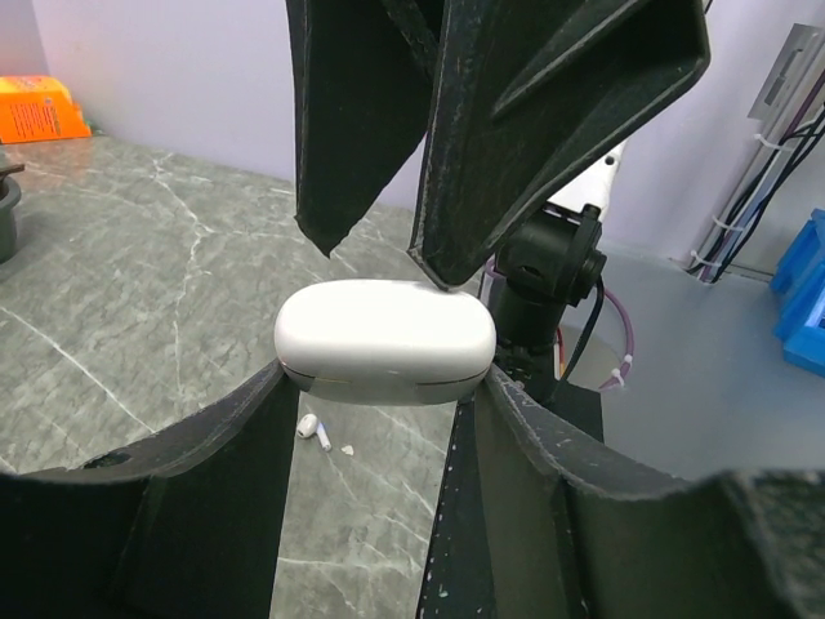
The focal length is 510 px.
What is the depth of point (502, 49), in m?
0.096
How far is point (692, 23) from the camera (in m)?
0.107
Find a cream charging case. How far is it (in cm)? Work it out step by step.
Pixel: (356, 341)
Endpoints: (275, 342), (495, 342)
Size in pixels = 495 − 275 = 220 px
True size ≈ 5.1 cm
Depth = focal length × true size / size in pixels = 510 × 5.1 / 220 = 11.8 cm
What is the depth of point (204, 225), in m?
0.596
